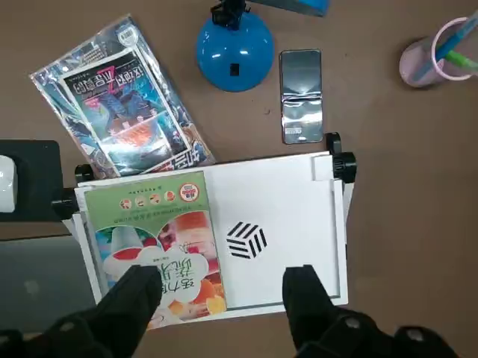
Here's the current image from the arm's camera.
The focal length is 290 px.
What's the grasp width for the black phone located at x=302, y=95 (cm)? The width across the black phone located at x=302, y=95 works out to 7.6 cm.
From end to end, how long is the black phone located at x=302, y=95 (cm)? The physical length of the black phone located at x=302, y=95 comes to roughly 16.8 cm.
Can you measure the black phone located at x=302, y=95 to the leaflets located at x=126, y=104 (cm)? Between the black phone located at x=302, y=95 and the leaflets located at x=126, y=104, the distance is 31.8 cm.
